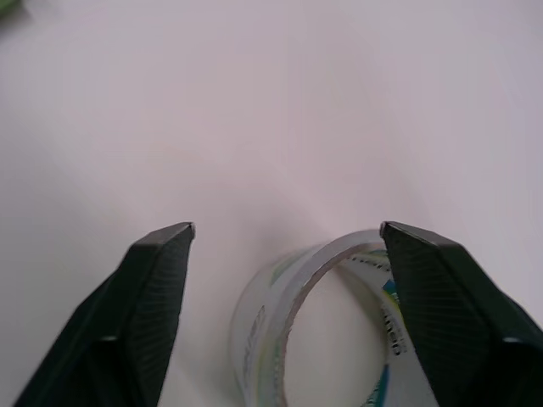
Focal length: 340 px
How far into the scene is the surface at (x=266, y=154), counting from the camera? Reply in plain English. -> The camera is 14.9 centimeters from the surface at (x=266, y=154).
What is the distance between the camera and the surface at (x=275, y=180)? Reply in plain English. -> Approximately 14.7 centimeters.
How far would I have to move to get from the surface at (x=372, y=374) to the surface at (x=379, y=386) in a straight line? Reply in plain English. -> Around 0.5 centimeters, point to point.
Looking at this photo, what's the depth of the surface at (x=372, y=374)? Reply in plain English. -> 13.7 centimeters.
What's the spatial distance between the surface at (x=213, y=377) and the surface at (x=275, y=180)? Reply in plain English. -> About 8.0 centimeters, straight-line.
Which is farther from the spot the photo was taken from, the surface at (x=379, y=386) or the surface at (x=139, y=249)? Reply in plain English. -> The surface at (x=379, y=386), I'd say.
How far away from the viewer does the surface at (x=301, y=395) sit? Reply in plain English. -> About 12.5 centimeters from the camera.
How much distance separates the camera from the surface at (x=213, y=377)? Reply in plain English. -> 11.2 centimeters from the camera.
